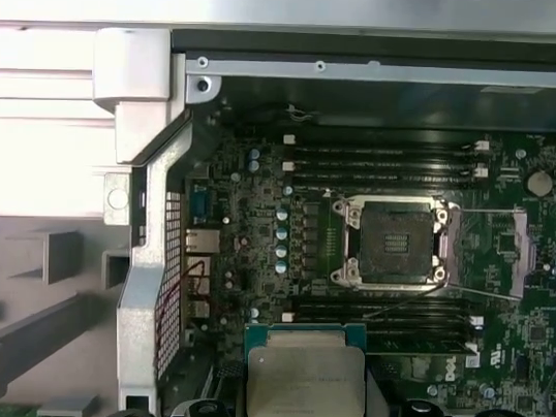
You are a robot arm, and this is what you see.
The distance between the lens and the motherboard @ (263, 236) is 327 mm.
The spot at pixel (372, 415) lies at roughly 131 mm from the camera.
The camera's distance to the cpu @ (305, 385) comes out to 144 mm.
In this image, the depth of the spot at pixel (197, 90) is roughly 178 mm.
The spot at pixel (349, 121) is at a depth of 320 mm.
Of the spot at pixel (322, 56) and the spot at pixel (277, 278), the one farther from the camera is the spot at pixel (277, 278).
